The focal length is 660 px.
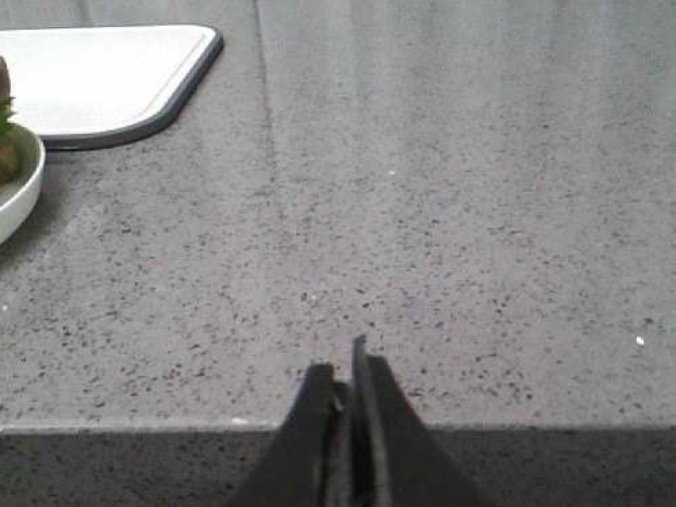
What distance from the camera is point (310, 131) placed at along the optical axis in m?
0.383

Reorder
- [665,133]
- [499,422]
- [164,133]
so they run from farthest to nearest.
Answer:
[164,133]
[665,133]
[499,422]

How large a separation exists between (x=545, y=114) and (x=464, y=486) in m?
0.349

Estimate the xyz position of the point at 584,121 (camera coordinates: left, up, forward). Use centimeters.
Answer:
(-14.1, 7.6, 38.1)

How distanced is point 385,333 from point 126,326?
93 mm

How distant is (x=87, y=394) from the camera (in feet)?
0.697

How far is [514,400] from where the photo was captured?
204 mm

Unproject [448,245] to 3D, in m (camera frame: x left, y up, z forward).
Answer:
(-0.046, 0.003, 0.276)

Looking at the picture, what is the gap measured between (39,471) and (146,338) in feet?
0.169

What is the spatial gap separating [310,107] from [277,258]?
0.172 metres

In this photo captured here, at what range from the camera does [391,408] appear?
3.74 inches

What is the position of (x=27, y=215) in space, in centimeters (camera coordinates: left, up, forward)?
(14.0, 1.7, 30.1)

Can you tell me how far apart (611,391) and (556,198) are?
0.401 feet

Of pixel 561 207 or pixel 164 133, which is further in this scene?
pixel 164 133

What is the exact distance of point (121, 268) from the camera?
0.271 m

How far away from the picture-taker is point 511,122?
38.3cm

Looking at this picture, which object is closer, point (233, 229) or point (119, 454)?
point (119, 454)

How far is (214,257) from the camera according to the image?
276 mm

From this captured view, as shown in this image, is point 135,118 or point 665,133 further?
point 135,118

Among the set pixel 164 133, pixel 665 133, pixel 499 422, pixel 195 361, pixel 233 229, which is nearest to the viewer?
pixel 499 422

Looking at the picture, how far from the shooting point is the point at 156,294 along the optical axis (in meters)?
0.255

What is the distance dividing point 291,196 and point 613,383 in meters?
0.167

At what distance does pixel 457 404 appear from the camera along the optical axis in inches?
7.99
